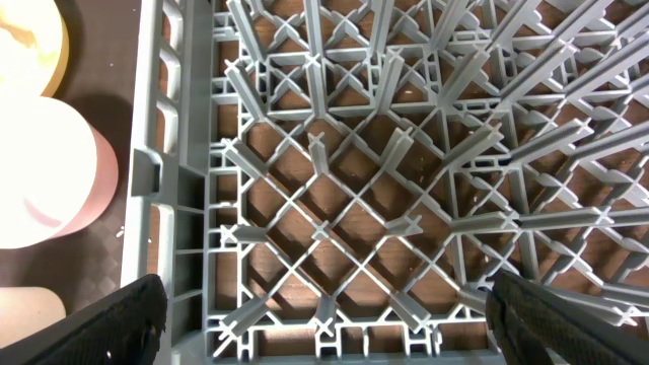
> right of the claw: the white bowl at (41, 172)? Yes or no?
No.
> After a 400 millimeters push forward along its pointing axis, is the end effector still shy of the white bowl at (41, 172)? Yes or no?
No.
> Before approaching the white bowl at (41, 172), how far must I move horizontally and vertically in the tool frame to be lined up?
Left 254 millimeters, down 44 millimeters.
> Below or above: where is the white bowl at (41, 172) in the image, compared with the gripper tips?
Above.
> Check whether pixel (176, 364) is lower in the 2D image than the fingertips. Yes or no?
Yes.
